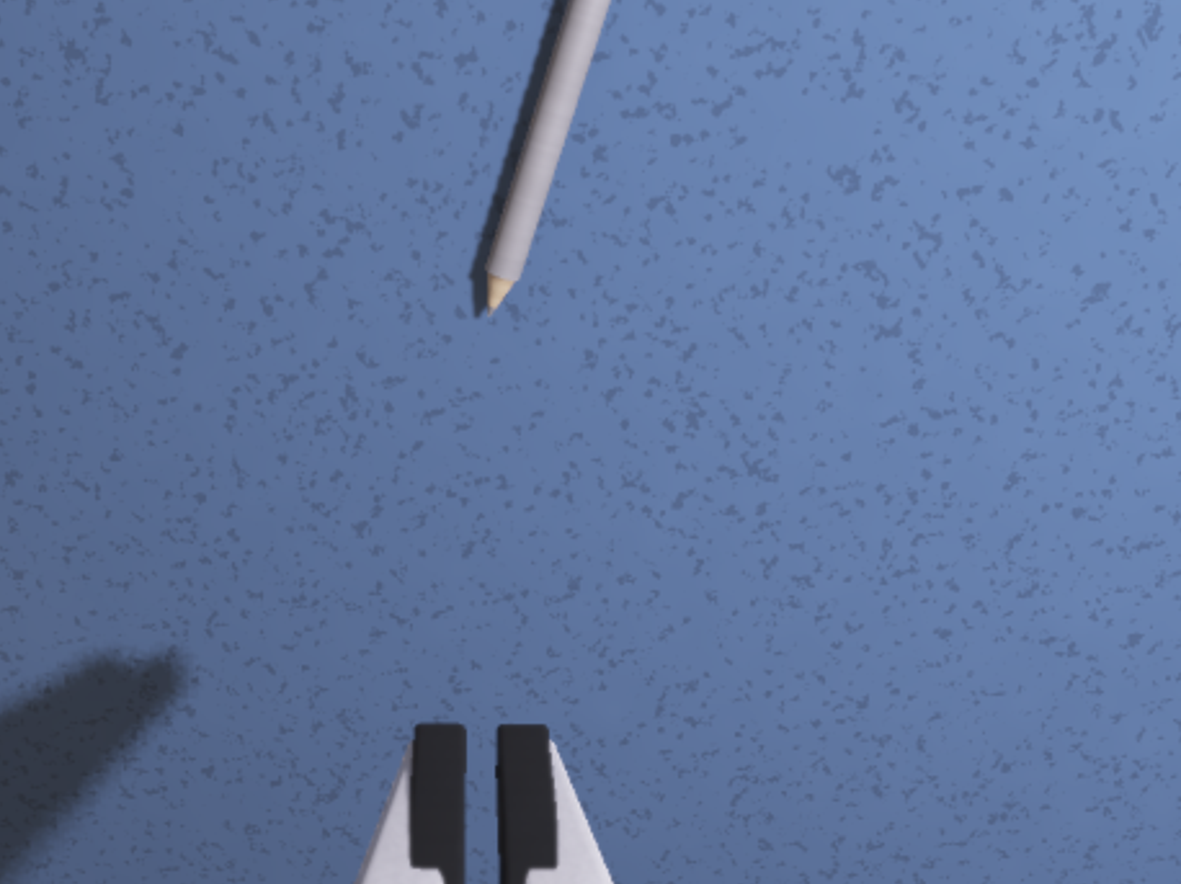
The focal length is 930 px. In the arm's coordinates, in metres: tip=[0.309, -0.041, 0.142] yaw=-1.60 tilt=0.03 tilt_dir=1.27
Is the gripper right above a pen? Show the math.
Pen: at (586, 11)
Going straight down, the gripper lands at: (489, 436)
Error right in the image ~ 0.016 m
Error up in the image ~ 0.092 m
Image right, in the arm's axes = (cos(yaw), sin(yaw)) = (cos(-1.60), sin(-1.60)) = (-0.029, -1.000)
Image up, in the arm's axes = (-sin(yaw), cos(yaw)) = (1.000, -0.029)
Move = error right * image right + error up * image up = 0.016 * (-0.029, -1.000) + 0.092 * (1.000, -0.029) = (0.092, -0.019) m
Goal = tip + move = (0.309, -0.041) + (0.092, -0.019) = (0.401, -0.060) m
Length of the move = sqrt(0.092**2 + (-0.019)**2) = 0.094 m
Lined up (within 0.02 m)? 0.094 >= 0.02, so no
